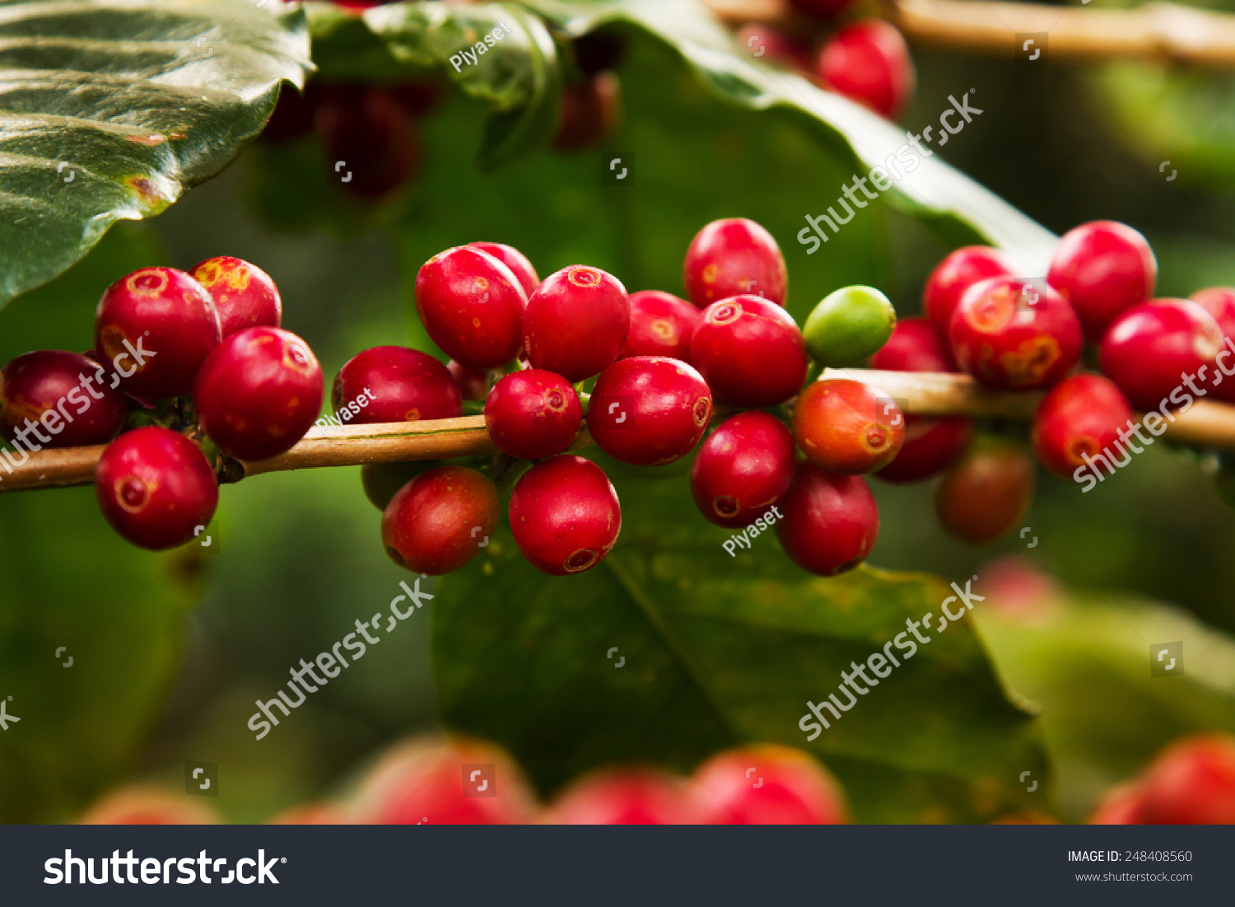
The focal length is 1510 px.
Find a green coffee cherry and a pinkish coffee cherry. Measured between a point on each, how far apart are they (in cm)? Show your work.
Green coffee cherry: at (849, 326), depth: about 17.4 cm
Pinkish coffee cherry: at (1015, 334), depth: about 19.1 cm
Gap across the image: about 2.4 cm
Depth gap = 19.1 - 17.4 = 1.7 cm
Total distance = sqrt(gap across the image^2 + depth gap^2) = sqrt(2.4^2 + 1.7^2) = 2.9 cm
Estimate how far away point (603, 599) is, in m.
0.22
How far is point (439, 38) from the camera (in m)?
0.20
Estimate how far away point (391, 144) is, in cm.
26.0
